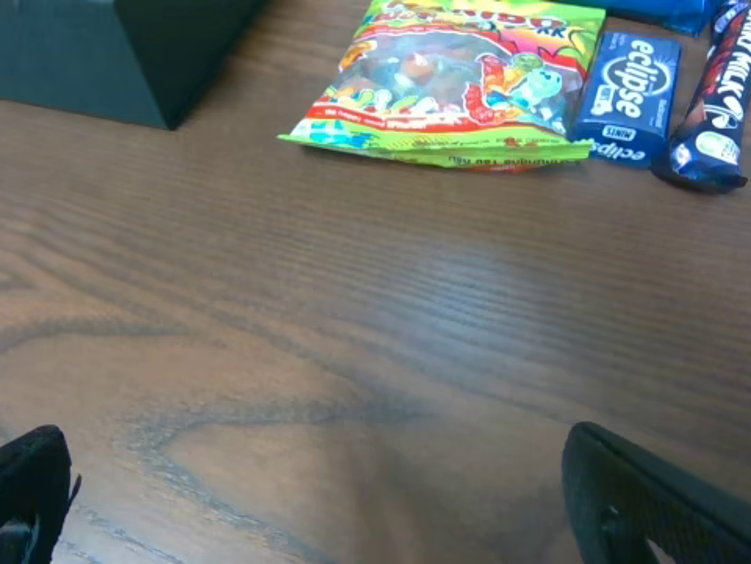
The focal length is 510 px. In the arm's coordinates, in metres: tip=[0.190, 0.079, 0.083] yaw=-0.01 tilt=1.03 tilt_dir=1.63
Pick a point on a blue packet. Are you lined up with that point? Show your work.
Blue packet: at (697, 165)
Spot straight below the gripper: (341, 536)
Gap right in the picture ≈ 0.157 m
Gap up in the picture ≈ 0.137 m
Picture right, in the arm's axes = (cos(yaw), sin(yaw)) = (cos(-0.01), sin(-0.01)) = (1.000, -0.010)
Picture up, in the arm's axes = (-sin(yaw), cos(yaw)) = (0.010, 1.000)
Move = gap right · picture right + gap up · picture up = 0.157 · (1.000, -0.010) + 0.137 · (0.010, 1.000) = (0.158, 0.135) m
New position = tip + move = (0.190, 0.079) + (0.158, 0.135) = (0.348, 0.214) m
Length of the move = √(0.158² + 0.135²) = 0.208 m
Lined up (within 0.02 m)? 0.208 ≥ 0.02, so no
